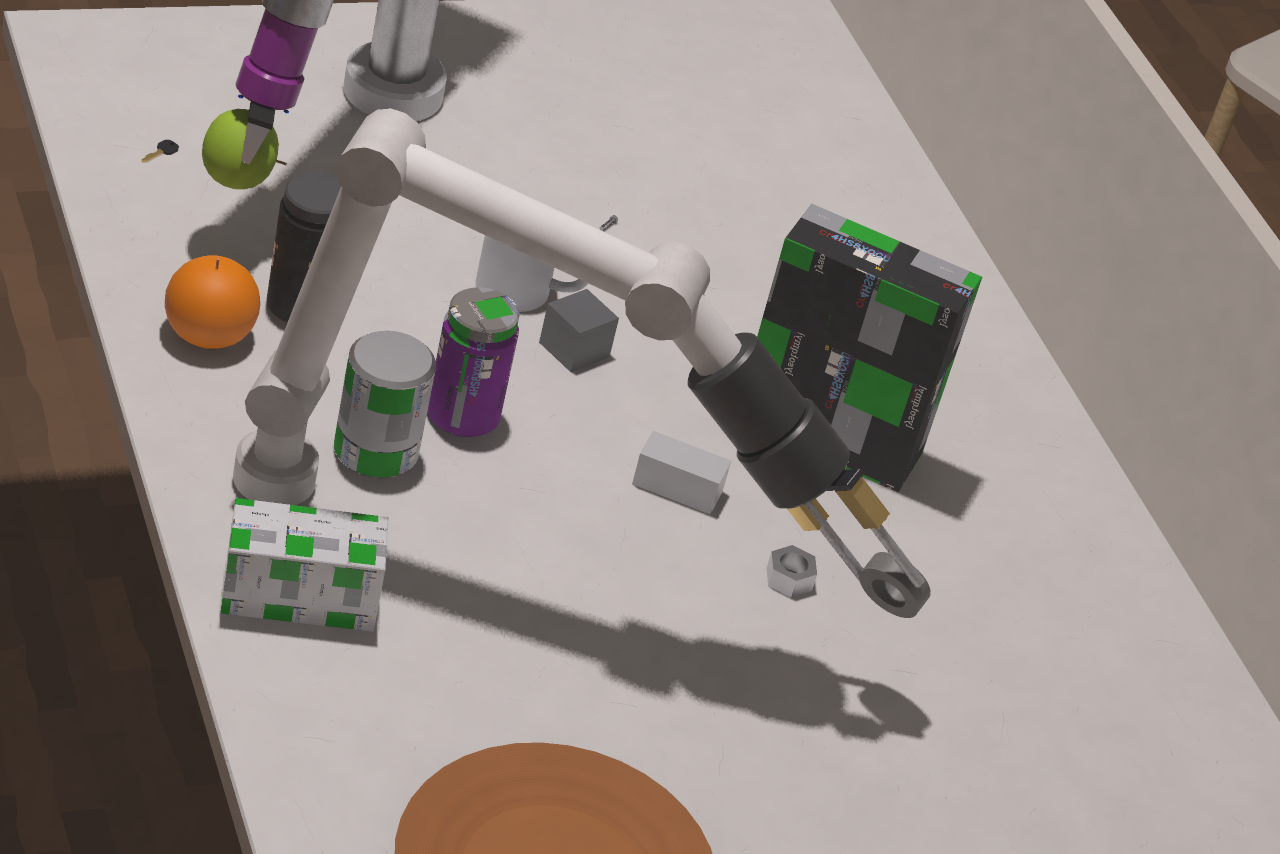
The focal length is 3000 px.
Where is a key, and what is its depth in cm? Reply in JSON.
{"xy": [162, 149], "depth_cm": 285.0}
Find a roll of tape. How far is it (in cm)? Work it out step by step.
Pixel: (892, 587)
Edges: (867, 563), (922, 606)
Size in the image = √((922 − 867)² + (606 − 563)²) = 70 px
Physical size ≈ 5.6 cm
Distance = focal length × physical size ÷ size in the image = 3000 × 5.6 ÷ 70 = 240.0 cm
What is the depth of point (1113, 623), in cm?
261.0
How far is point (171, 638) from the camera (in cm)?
340.0
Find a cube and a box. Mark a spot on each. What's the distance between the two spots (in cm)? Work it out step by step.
Cube: at (578, 330), depth ≈ 269.6 cm
Box: at (867, 335), depth ≈ 260.3 cm
Difference across the image ≈ 25.3 cm
Depth difference = 269.6 − 260.3 = 9.3 cm
Total distance = √(difference across the image² + depth difference²) = √(25.3² + 9.3²) = 27.0 cm
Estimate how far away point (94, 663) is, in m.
3.349
